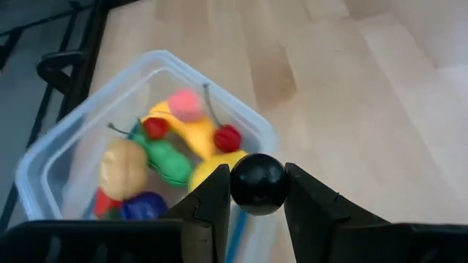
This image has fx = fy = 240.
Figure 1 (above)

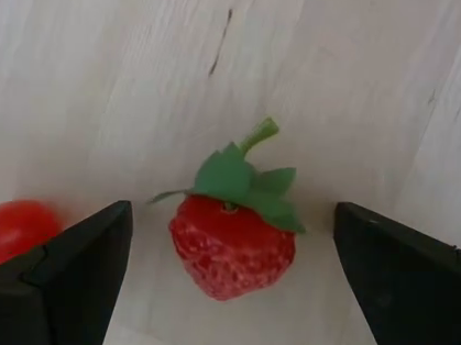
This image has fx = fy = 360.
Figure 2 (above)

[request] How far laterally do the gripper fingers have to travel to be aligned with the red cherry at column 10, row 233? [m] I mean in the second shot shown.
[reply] For the red cherry at column 10, row 233: 0.058 m left.
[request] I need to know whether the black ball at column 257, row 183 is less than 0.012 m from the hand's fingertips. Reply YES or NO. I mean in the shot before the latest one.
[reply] NO
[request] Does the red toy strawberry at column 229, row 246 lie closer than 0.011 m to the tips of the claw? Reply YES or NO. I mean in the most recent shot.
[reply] NO
